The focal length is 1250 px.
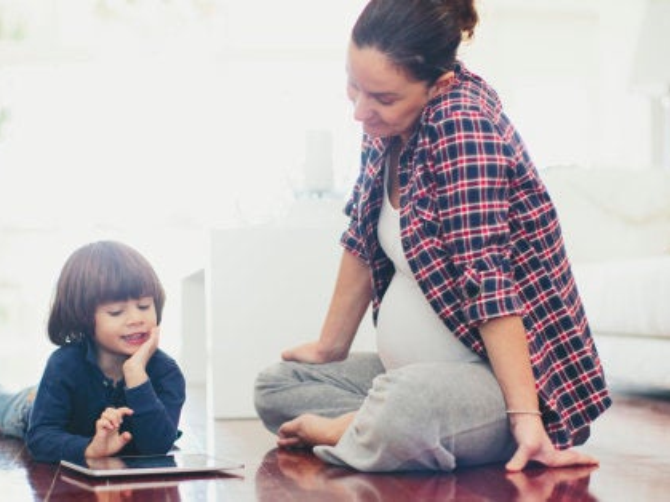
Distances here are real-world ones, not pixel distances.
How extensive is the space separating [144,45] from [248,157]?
0.95m

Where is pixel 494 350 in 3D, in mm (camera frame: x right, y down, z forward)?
(220, 138, 1726)

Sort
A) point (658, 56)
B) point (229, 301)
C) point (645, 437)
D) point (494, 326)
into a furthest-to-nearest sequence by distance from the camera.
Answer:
1. point (658, 56)
2. point (229, 301)
3. point (645, 437)
4. point (494, 326)

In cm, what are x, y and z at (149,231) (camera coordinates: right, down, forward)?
(-115, -12, 775)

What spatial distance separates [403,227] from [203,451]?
2.14ft

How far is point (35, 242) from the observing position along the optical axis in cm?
772

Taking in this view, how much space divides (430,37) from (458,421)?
538mm

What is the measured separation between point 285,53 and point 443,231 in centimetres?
637

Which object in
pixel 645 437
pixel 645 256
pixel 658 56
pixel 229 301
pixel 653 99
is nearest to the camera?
pixel 645 437

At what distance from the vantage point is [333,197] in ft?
10.5

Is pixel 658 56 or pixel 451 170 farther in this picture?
pixel 658 56

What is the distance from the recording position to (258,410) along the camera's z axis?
87.3 inches

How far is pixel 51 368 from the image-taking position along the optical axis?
2.04m

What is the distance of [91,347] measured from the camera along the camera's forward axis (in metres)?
2.10

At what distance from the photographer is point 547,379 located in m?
1.81

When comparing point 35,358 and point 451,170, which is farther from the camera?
point 35,358

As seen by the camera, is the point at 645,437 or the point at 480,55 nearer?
the point at 645,437

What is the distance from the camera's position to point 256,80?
315 inches

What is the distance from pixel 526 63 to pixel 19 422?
19.1 ft

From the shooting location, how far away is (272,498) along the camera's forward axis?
161 centimetres

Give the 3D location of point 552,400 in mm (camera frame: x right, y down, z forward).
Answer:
(313, 215, 1804)

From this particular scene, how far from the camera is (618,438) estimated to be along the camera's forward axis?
7.63 ft

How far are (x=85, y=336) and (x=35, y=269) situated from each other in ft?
18.9
